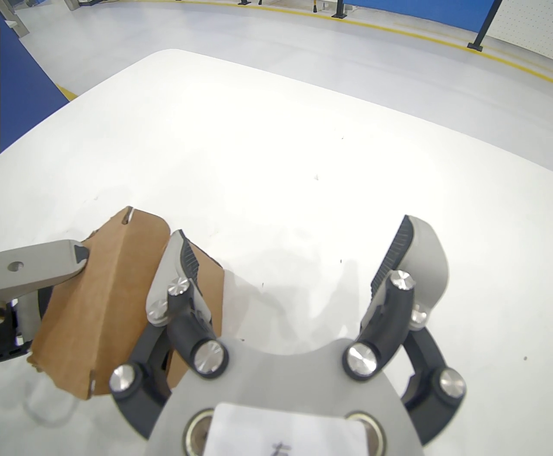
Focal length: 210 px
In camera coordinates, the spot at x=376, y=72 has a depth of 1.634 metres.
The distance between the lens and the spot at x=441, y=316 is 0.173 metres.
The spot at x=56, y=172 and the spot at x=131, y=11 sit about 4.815 metres from each other.
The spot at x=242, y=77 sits 0.388 metres from the camera.
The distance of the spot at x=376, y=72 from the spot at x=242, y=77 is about 1.759 metres.
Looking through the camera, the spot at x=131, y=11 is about 3.065 metres away.
